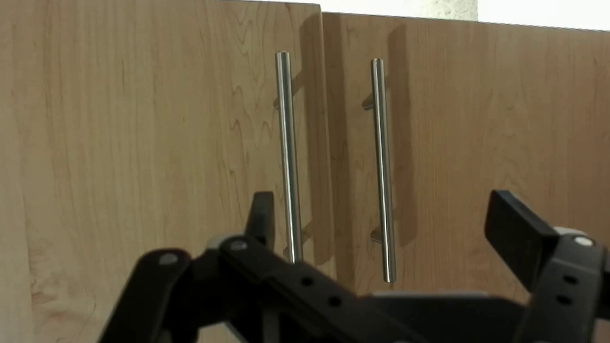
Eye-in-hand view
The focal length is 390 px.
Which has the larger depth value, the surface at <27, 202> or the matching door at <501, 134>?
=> matching door at <501, 134>
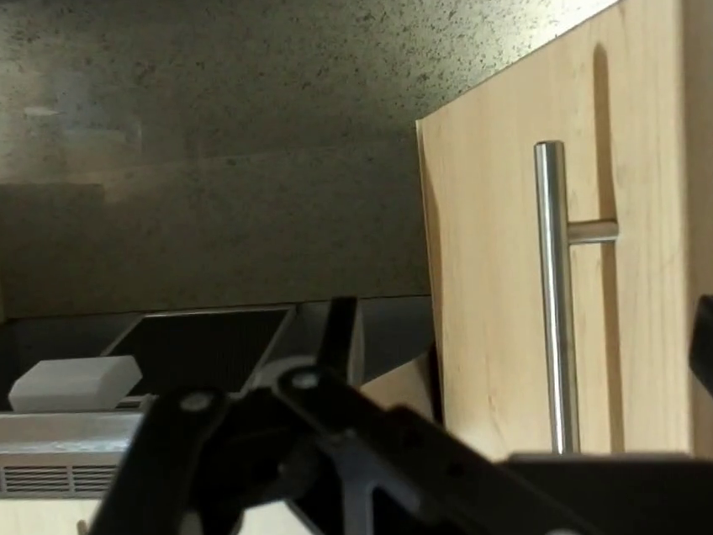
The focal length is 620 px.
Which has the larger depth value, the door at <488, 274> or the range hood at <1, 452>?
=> range hood
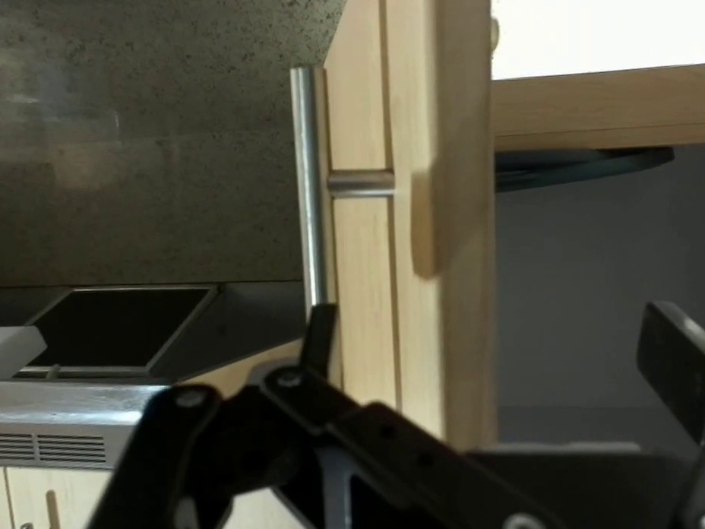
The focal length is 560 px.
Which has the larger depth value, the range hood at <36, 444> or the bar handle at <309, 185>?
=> range hood
